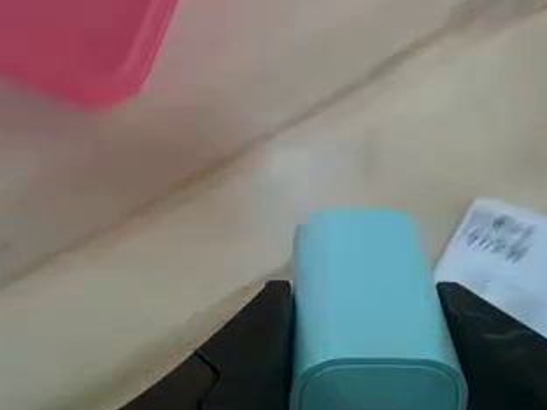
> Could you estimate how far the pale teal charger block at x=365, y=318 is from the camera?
Approximately 3.3 in.
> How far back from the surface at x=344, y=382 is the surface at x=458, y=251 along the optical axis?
8.0 in farther.
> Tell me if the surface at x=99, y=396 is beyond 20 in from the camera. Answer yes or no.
no
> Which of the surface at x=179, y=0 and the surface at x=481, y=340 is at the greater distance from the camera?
Farther: the surface at x=179, y=0
